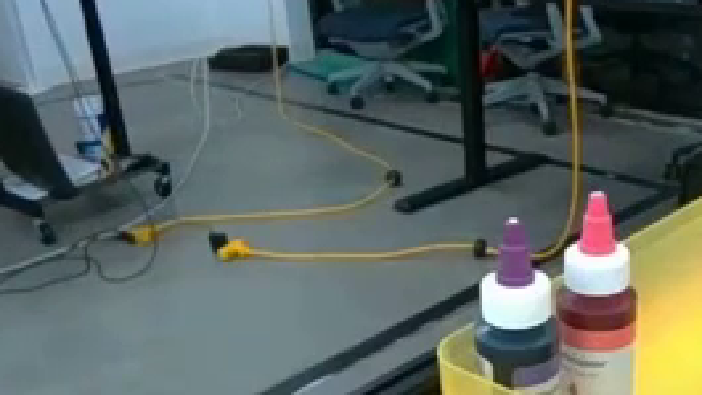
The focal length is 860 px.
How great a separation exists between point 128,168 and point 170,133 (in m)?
0.932

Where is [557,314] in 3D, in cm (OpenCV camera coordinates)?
(8.8, 4.9, 35.2)

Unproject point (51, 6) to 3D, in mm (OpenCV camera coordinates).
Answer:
(-1278, -813, 4140)

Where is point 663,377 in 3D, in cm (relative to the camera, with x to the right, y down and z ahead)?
(16.4, 9.4, 42.5)

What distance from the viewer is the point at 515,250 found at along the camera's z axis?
33.1 cm

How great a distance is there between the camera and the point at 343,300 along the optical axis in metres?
2.537

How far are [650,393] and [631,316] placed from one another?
0.087 meters

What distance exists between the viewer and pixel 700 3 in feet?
7.133

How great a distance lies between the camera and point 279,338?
2.360 meters

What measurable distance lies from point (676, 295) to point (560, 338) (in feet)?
0.501

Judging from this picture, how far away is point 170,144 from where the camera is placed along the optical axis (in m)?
4.090

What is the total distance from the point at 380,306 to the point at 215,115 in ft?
7.347

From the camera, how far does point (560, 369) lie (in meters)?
0.340

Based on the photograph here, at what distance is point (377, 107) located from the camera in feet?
14.828

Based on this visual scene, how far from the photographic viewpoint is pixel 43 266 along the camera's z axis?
2.962 metres

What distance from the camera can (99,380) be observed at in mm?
2237
